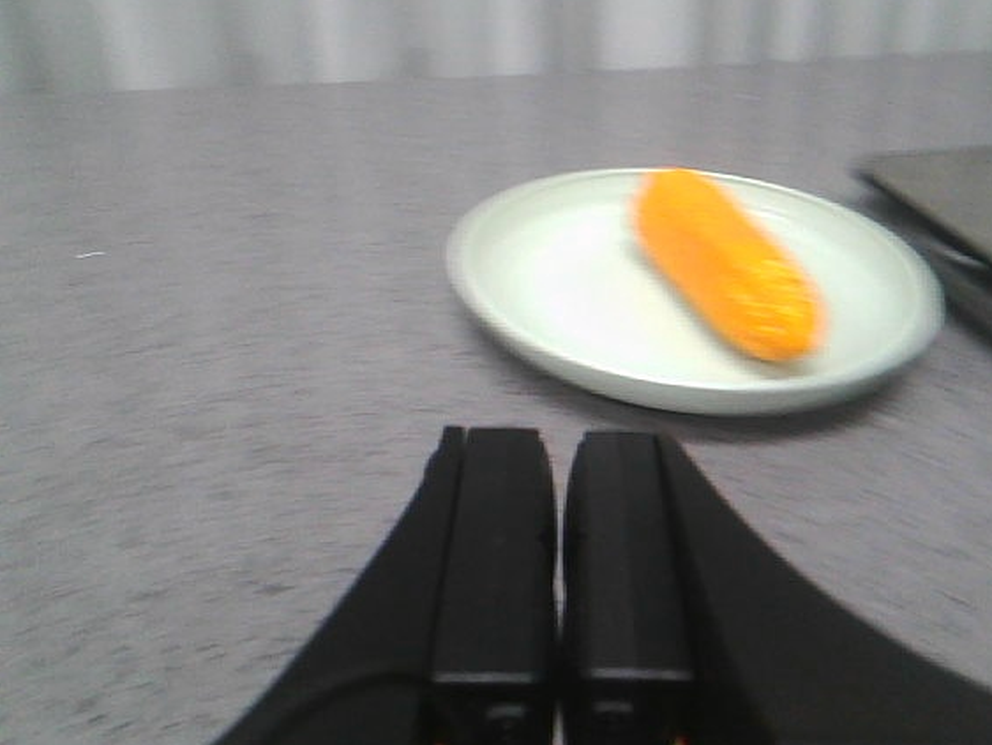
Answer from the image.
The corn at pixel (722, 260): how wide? Looks like 43 millimeters.
